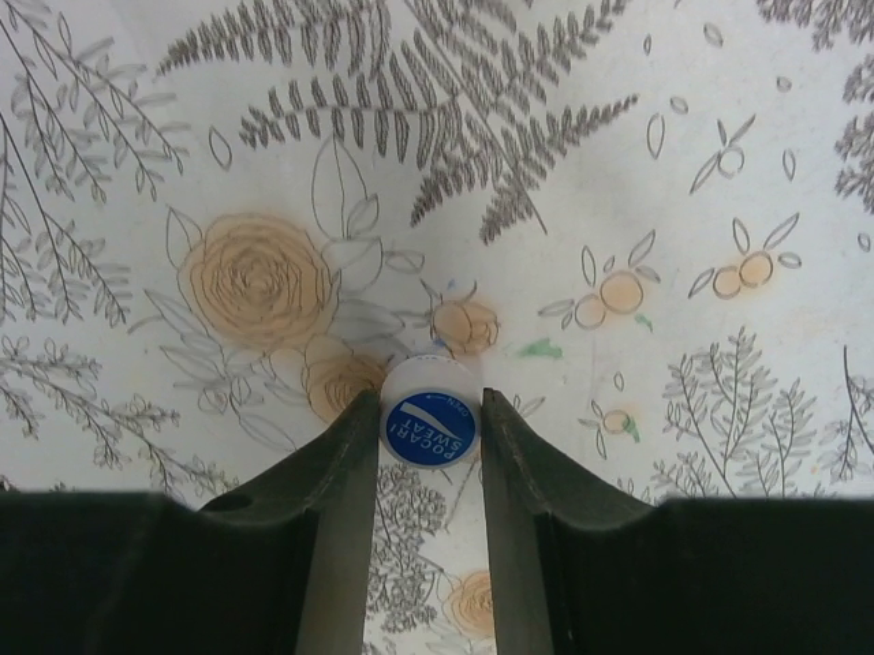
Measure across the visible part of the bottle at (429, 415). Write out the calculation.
Real size ≈ 3.0 cm
Edges: (428, 467), (432, 355)
Size in pixels = sqrt((432 - 428)^2 + (467 - 355)^2) = 112 px
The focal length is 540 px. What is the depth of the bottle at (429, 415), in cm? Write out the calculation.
Distance from the camera = focal length * real size / size in pixels = 540 * 3.0 / 112 = 14.5 cm
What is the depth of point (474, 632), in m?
0.208
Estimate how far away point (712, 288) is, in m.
0.147
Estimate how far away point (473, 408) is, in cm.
13.7
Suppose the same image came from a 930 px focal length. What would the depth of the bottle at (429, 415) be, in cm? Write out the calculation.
Distance from the camera = focal length * real size / size in pixels = 930 * 3.0 / 112 = 24.9 cm
